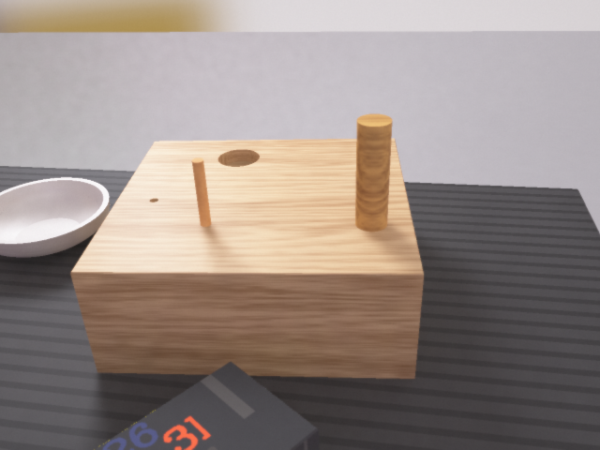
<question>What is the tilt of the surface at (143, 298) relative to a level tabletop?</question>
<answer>90°.</answer>
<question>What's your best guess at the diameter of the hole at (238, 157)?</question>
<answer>2.7cm.</answer>
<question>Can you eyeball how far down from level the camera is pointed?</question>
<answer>31°.</answer>
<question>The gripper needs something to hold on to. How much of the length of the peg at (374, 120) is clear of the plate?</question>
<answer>5.7cm.</answer>
